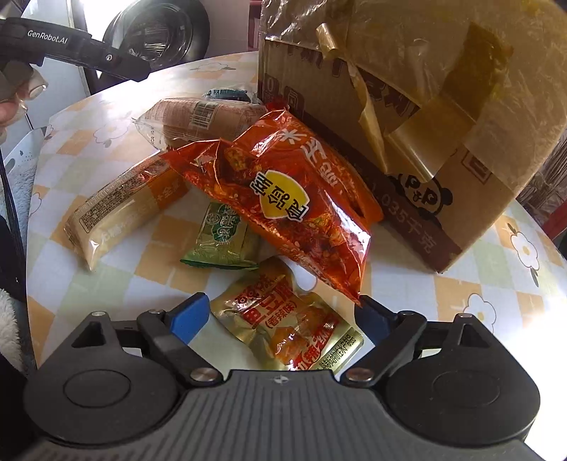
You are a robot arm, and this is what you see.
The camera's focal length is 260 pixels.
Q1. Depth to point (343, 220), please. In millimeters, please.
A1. approx. 145 millimeters

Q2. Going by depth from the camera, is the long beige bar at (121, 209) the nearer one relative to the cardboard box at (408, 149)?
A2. no

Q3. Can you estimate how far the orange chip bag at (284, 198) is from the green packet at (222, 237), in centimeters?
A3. approx. 6 centimeters

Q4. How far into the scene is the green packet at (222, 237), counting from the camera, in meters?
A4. approx. 0.17 meters

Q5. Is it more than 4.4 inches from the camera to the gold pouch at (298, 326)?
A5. yes

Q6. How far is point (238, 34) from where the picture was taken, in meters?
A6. approx. 0.94 meters

